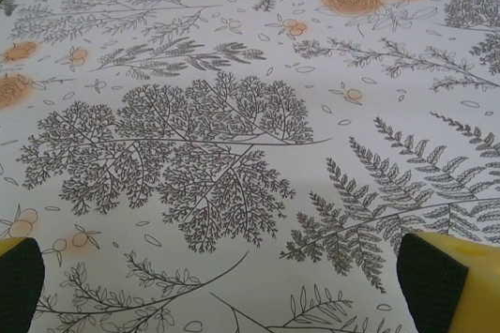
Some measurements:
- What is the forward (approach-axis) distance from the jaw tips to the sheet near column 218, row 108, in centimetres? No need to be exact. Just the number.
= 12
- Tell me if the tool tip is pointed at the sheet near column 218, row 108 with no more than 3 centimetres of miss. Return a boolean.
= True
